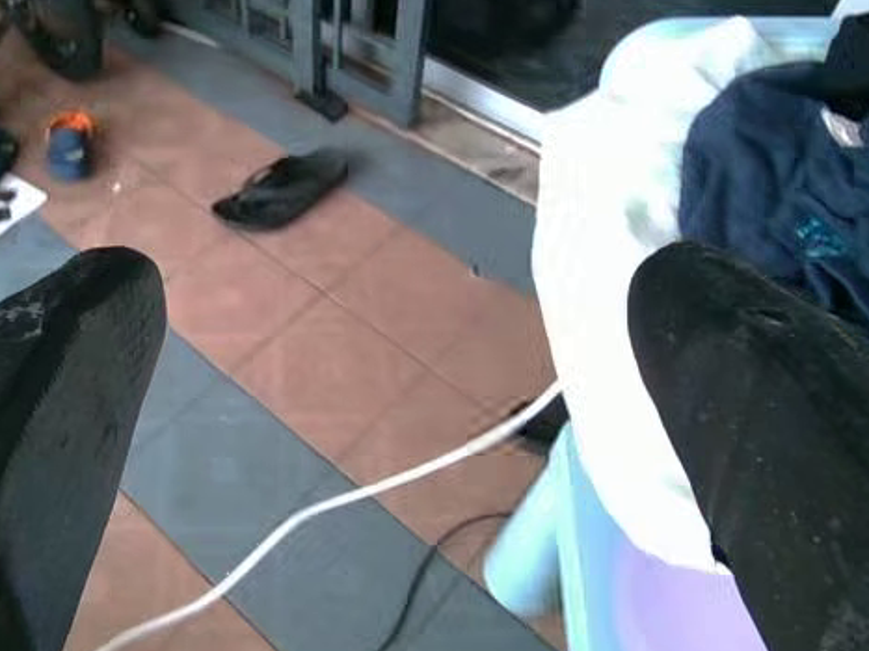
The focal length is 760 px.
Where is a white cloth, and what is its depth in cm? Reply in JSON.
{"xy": [598, 322], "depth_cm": 31.3}
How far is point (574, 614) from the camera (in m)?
0.534
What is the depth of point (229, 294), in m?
1.091
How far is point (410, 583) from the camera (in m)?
0.856
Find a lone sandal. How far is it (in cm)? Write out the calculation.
Pixel: (283, 190)
Edge pixels: (270, 164), (303, 214)
Span in the image = √((303 - 270)² + (214 - 164)²) = 60 px
Actual span ≈ 10.0 cm
Depth = focal length · actual span / span in the image = 760 · 10.0 / 60 = 126.7 cm
